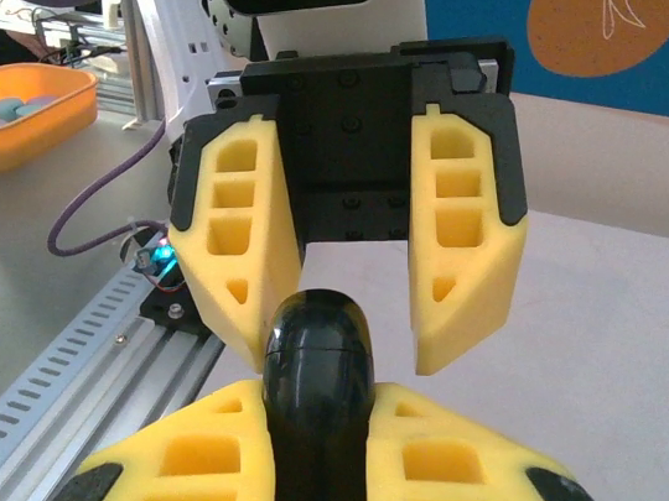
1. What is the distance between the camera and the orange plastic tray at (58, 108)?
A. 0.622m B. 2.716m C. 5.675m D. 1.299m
A.
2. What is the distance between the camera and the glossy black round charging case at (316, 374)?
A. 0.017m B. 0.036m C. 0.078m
C.
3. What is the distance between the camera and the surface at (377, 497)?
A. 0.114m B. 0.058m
B.
